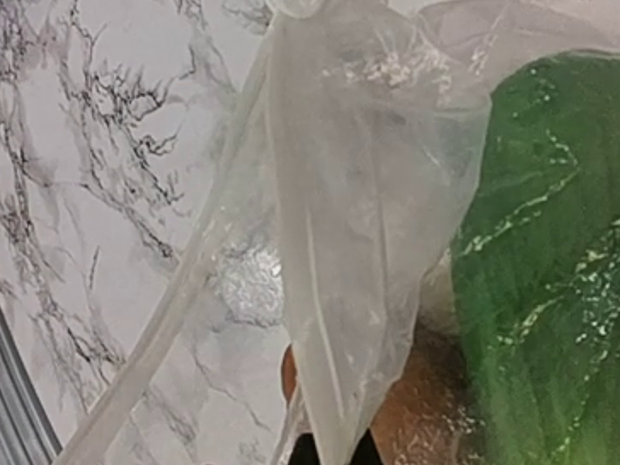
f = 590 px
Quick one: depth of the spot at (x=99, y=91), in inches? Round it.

around 14 inches

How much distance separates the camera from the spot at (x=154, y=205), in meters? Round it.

around 0.30 meters

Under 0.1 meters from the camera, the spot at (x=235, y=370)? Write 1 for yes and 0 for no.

0

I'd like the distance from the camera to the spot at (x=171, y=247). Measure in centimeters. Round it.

around 29 centimeters

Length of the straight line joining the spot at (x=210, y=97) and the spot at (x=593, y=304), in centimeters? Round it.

around 21 centimeters

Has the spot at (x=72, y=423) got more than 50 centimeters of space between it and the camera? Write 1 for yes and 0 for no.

0

